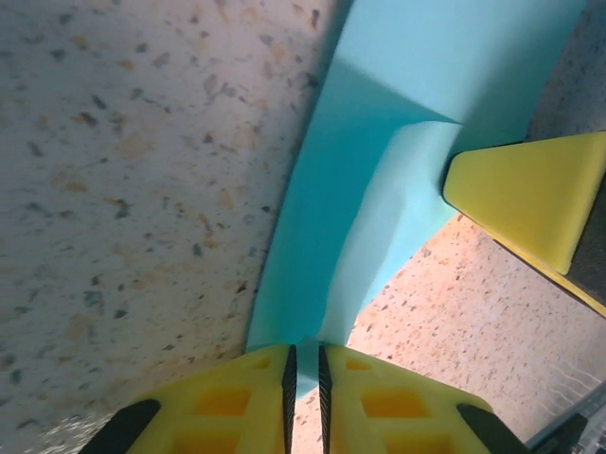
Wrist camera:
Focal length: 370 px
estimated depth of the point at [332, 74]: 8.0 cm.
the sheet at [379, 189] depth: 10.0 cm.
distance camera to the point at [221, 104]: 6.9 cm.
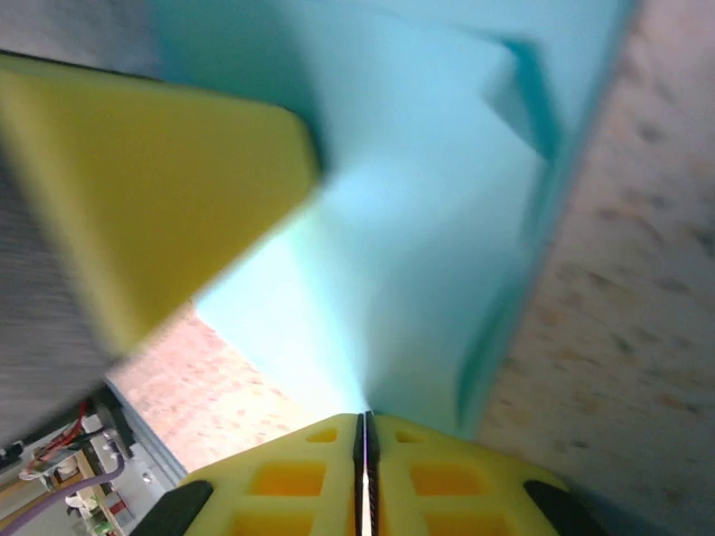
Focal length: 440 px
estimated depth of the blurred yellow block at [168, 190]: 5.3 cm.
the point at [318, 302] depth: 9.2 cm.
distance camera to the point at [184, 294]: 5.7 cm.
